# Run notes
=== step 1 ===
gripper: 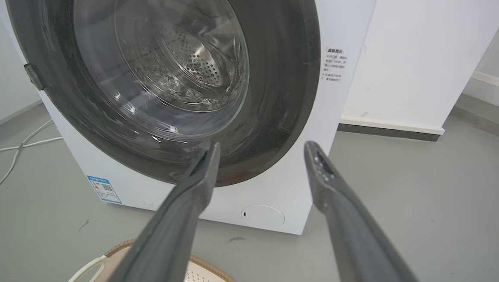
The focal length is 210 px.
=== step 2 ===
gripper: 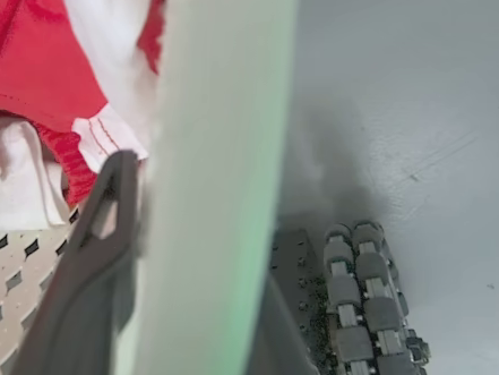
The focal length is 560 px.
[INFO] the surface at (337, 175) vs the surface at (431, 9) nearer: the surface at (431, 9)
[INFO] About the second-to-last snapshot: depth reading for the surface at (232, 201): 573 millimetres
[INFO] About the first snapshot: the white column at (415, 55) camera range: 711 millimetres
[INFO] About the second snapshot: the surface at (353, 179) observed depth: 438 millimetres
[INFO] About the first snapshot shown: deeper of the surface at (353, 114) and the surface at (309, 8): the surface at (353, 114)
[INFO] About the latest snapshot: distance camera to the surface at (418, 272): 476 millimetres
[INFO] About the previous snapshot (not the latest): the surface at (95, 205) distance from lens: 714 millimetres
